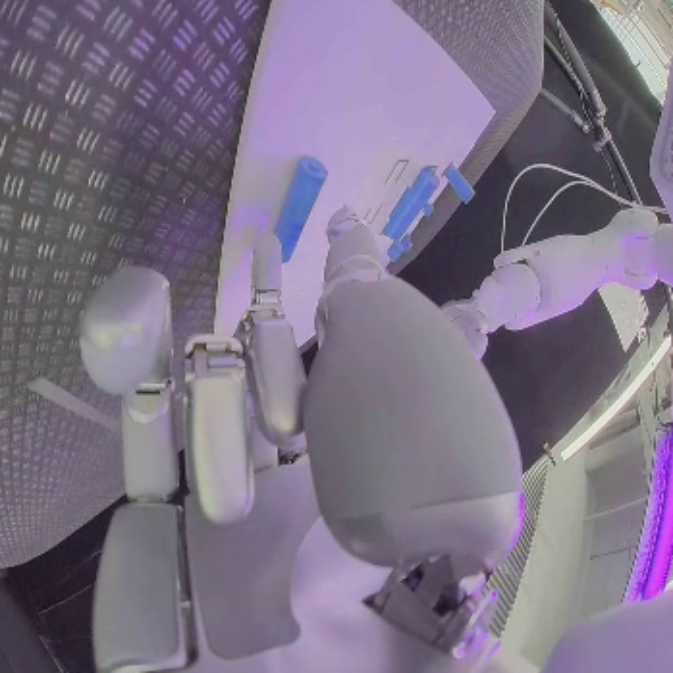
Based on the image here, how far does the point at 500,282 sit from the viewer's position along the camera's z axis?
1.243ft

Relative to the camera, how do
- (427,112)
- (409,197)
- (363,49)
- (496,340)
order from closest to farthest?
(363,49)
(427,112)
(409,197)
(496,340)

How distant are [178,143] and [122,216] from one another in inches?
1.42

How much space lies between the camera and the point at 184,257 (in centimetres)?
13.1

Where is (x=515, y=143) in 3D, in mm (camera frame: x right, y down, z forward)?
(546, -444, 585)

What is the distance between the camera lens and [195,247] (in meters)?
0.133

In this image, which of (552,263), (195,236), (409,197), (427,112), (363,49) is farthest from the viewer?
(552,263)

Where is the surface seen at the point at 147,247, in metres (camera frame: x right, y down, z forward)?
(-0.094, -0.034, 0.106)

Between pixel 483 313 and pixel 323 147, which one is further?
pixel 483 313

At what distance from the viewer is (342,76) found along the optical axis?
0.100 metres

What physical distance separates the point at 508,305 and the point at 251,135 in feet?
1.391

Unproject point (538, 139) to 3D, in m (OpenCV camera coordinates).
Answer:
(0.610, -0.445, 0.545)

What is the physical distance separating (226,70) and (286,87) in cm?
2.7

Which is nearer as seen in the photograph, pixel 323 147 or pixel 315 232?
pixel 323 147

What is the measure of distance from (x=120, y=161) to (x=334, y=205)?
0.137 m

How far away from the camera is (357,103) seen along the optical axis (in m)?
0.119

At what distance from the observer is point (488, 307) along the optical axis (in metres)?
0.386

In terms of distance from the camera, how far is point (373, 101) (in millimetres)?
124

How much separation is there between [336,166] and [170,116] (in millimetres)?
100

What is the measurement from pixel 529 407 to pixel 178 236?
4.318ft

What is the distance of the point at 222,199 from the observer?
12.2 centimetres

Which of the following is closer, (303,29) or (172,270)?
(303,29)

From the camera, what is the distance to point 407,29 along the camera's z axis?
0.099m
